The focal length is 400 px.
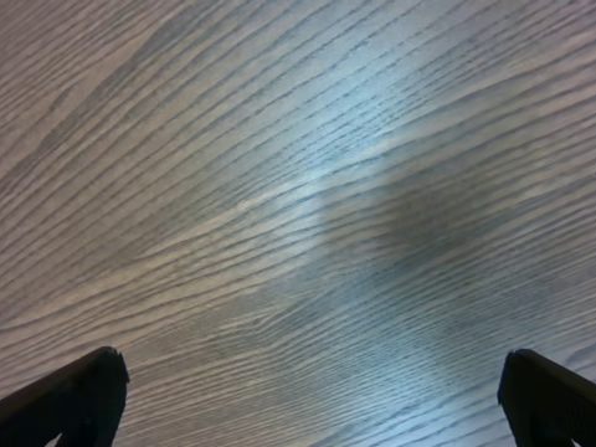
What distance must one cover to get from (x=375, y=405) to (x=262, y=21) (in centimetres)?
24.9

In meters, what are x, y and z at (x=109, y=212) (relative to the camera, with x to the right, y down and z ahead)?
(-0.128, -0.007, 0.278)

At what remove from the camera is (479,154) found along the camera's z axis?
8.74 inches

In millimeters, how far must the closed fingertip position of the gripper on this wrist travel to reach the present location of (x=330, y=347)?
173

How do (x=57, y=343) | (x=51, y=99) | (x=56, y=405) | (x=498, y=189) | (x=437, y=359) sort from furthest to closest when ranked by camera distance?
(x=57, y=343)
(x=51, y=99)
(x=437, y=359)
(x=498, y=189)
(x=56, y=405)

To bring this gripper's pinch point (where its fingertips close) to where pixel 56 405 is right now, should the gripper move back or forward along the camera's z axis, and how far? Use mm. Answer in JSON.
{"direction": "back", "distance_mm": 23}

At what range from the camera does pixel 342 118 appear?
23.5 centimetres

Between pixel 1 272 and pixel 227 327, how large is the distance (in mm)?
180

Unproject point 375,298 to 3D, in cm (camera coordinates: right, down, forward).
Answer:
(4.8, 4.7, 24.9)

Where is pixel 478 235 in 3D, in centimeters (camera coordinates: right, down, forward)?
(10.5, 0.7, 22.9)

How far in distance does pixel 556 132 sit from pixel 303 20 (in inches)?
6.06

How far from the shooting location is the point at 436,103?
0.222 metres

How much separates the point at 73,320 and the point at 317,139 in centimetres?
22.2

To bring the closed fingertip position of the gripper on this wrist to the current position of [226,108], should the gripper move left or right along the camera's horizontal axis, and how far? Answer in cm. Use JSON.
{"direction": "left", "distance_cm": 4.7}

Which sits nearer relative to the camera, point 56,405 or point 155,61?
point 56,405

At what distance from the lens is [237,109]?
0.812ft

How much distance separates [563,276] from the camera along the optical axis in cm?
22.3

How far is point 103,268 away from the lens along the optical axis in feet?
0.941

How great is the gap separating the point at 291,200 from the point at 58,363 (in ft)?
0.727

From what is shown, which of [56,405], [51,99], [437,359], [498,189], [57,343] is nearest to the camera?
[56,405]

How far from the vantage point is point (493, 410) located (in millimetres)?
245

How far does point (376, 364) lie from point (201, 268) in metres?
0.130

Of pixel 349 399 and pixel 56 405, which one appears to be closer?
pixel 56 405

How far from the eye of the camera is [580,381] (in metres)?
0.071

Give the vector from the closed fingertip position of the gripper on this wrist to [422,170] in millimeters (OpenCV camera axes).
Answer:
(69, -65, 135)

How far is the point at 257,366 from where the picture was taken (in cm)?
27.4

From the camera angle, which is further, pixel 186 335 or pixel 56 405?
pixel 186 335
